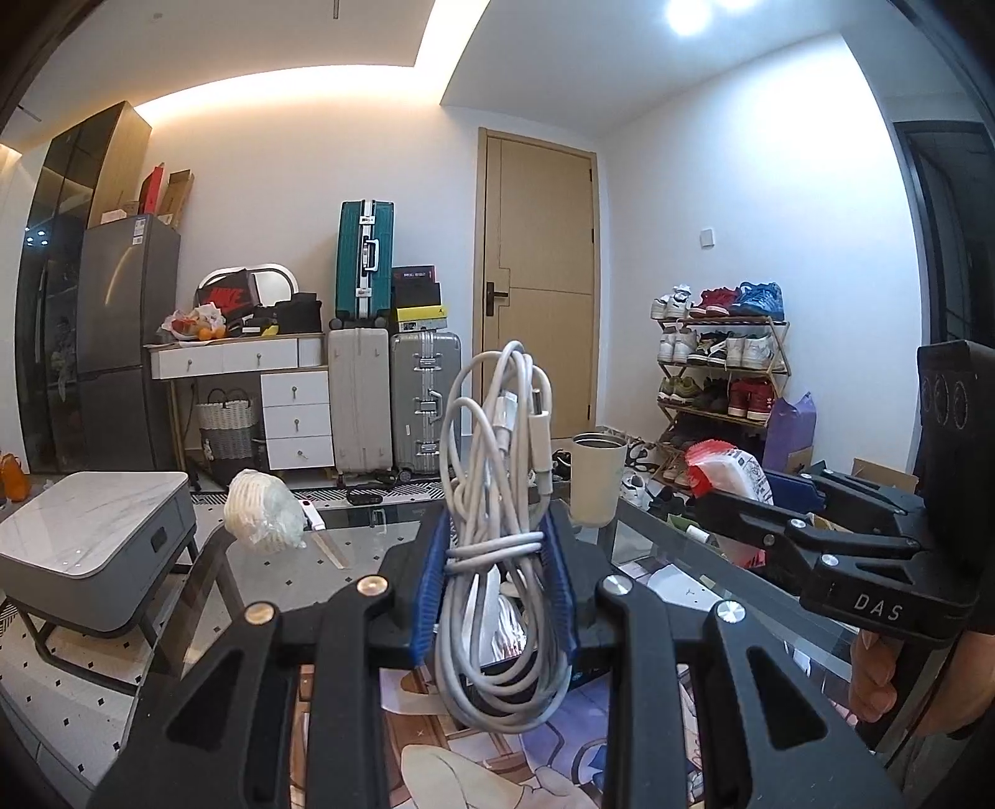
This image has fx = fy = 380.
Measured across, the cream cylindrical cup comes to 71mm.
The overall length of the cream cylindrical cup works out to 139mm.
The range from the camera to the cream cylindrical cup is 514mm.
